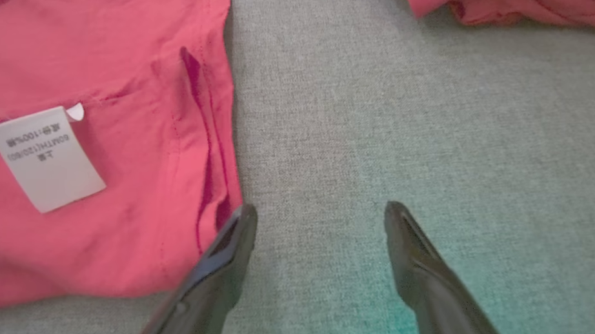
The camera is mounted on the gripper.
Prompt: What's the straight distance from the hem seen at (221, 90) over to the spot at pixel (210, 154) (meters)? No need to be exact.
Response: 0.04 metres.

Prompt: The hem seen at (221, 90) vs the spot at pixel (182, 227): is the first one nearer the camera? True or false?
Response: False.

Prompt: How far is the spot at pixel (419, 4) located from the spot at pixel (458, 75) (meters)? No need to be exact.
Response: 0.04 metres.

